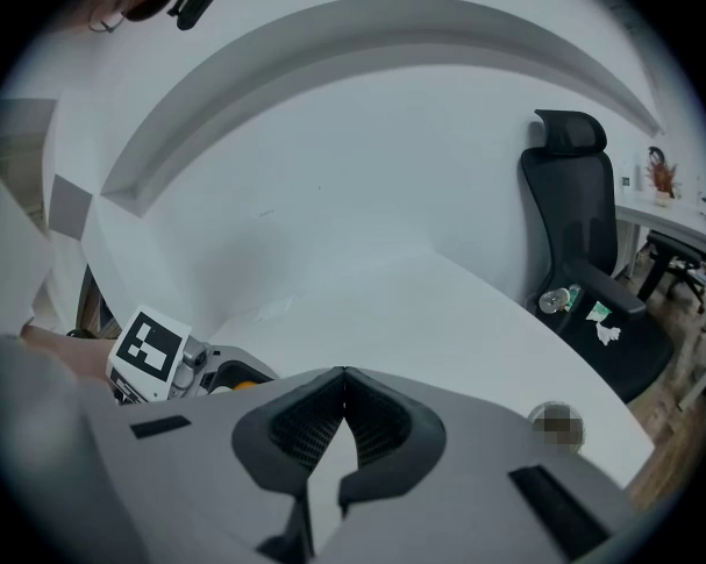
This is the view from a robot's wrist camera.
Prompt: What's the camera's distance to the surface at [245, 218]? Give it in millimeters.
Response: around 472 mm

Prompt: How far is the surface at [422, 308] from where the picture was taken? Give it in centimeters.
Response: around 31.5 cm

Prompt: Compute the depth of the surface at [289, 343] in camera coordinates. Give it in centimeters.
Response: around 35.5 cm

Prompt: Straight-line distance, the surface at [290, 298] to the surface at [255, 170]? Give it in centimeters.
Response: around 41.3 cm

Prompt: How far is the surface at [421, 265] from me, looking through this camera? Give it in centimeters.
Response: around 46.9 cm

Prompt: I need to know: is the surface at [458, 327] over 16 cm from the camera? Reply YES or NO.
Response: YES

